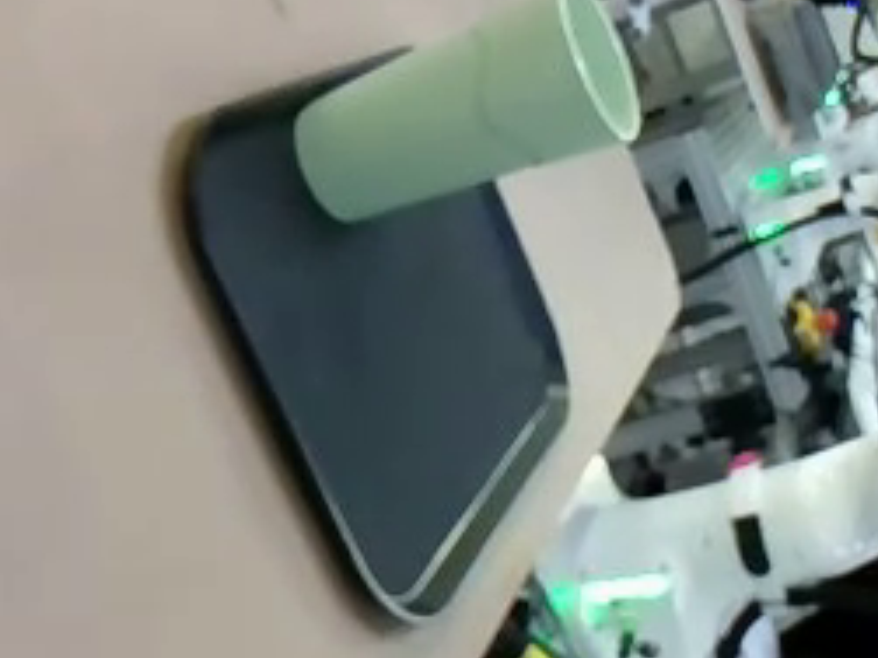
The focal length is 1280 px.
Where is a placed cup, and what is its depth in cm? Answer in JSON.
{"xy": [533, 89], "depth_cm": 56.7}
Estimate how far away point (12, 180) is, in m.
0.437
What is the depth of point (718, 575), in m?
1.100
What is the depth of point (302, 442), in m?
0.540
